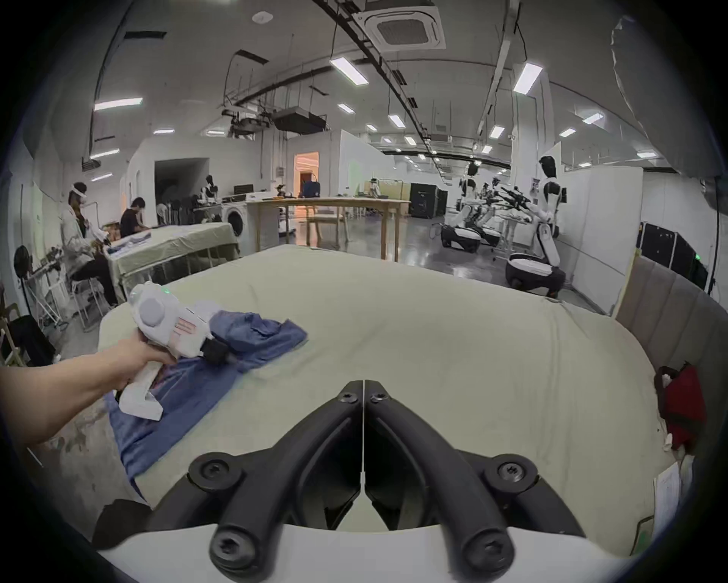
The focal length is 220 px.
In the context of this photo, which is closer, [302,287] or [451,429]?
[451,429]

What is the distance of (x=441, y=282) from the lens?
84.2cm

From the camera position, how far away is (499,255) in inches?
131.40

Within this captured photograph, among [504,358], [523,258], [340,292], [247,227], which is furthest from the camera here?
[247,227]

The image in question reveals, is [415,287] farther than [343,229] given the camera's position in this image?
No

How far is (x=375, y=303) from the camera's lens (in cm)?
65.2

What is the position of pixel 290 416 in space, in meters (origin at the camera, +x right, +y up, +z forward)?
(-0.115, -0.195, 0.291)

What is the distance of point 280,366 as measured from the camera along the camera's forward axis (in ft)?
1.27

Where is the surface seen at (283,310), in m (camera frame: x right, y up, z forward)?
(-0.228, -0.053, 0.583)

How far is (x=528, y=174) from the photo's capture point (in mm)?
3689

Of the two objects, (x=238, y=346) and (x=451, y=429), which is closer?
(x=451, y=429)

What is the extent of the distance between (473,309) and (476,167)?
3478 millimetres

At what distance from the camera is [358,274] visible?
2.880 ft

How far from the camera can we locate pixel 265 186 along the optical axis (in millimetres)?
6650

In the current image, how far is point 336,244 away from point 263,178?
222.44 inches

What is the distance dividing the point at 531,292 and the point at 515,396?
7.090 ft

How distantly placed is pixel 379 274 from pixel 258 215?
2.16 meters

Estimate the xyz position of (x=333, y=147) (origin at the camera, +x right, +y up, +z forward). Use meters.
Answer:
(-1.009, 4.695, 5.980)

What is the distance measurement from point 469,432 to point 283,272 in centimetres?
84.5

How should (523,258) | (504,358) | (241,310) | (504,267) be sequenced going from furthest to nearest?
(504,267)
(523,258)
(241,310)
(504,358)

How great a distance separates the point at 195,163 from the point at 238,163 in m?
1.57

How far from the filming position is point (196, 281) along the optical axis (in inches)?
29.88

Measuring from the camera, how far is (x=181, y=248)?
4.211ft
